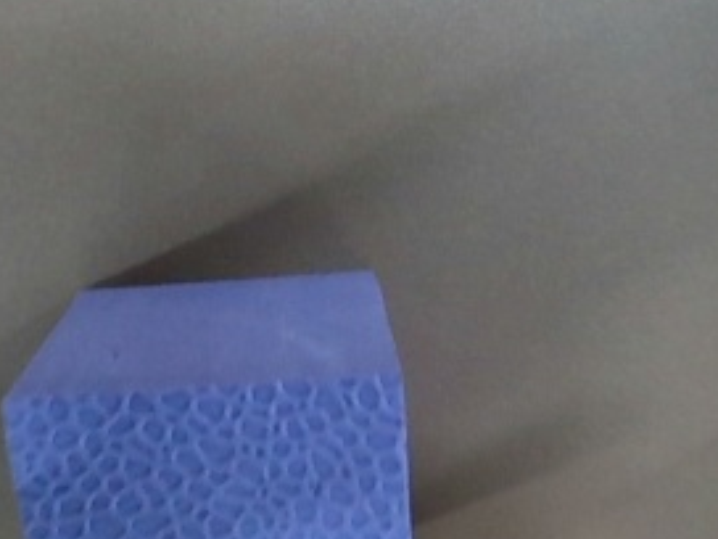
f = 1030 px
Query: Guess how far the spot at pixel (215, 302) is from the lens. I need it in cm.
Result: 19 centimetres.
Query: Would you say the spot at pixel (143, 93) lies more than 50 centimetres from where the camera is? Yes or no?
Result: no
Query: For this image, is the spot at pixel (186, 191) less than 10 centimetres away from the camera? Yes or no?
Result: no
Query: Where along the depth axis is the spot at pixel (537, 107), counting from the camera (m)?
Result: It's 0.20 metres away.
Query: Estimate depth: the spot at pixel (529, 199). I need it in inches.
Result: Maybe 8 inches.
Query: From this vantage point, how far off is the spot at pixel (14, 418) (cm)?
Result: 15 centimetres.
